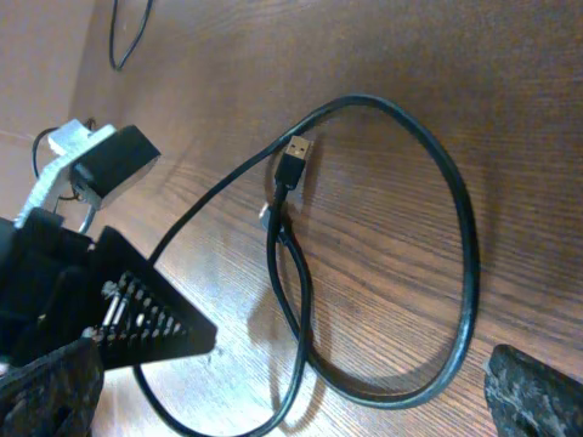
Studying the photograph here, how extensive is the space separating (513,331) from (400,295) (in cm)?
5.1

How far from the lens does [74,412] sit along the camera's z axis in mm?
84

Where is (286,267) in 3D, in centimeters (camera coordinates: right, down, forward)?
(-0.3, 3.1, 25.0)

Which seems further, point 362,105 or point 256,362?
point 256,362

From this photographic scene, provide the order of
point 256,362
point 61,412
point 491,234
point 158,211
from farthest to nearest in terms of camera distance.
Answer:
1. point 158,211
2. point 256,362
3. point 491,234
4. point 61,412

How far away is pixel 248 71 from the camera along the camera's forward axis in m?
0.33

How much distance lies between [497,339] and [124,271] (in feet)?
0.53

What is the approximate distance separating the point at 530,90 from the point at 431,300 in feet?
0.31

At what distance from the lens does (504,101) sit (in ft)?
0.53

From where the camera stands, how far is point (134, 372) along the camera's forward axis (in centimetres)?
38.0

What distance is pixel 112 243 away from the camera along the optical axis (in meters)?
0.18

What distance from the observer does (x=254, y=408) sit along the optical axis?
0.25 meters

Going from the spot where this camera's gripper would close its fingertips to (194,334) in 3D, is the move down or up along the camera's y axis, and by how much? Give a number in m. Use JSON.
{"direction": "down", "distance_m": 0.024}

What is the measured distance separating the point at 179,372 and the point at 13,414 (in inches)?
11.46

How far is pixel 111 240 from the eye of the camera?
0.18 metres

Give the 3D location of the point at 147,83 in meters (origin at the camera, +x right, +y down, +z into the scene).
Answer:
(-0.193, -0.182, 0.532)

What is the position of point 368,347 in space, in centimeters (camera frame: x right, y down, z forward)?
(3.8, 6.3, 19.2)

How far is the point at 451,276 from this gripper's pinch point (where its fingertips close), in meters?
0.10

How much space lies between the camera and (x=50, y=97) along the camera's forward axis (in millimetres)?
945

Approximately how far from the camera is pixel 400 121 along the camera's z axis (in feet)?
0.65

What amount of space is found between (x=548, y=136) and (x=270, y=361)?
192mm

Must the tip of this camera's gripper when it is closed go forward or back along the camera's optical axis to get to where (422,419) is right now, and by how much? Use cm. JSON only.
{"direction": "forward", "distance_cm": 7.1}

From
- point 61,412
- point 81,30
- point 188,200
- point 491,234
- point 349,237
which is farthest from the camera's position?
point 81,30

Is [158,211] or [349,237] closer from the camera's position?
[349,237]

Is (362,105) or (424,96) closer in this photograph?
(424,96)

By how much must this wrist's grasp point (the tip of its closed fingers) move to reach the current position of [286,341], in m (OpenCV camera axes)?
(-0.005, 0.040, 0.144)

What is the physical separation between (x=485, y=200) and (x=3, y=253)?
208 mm
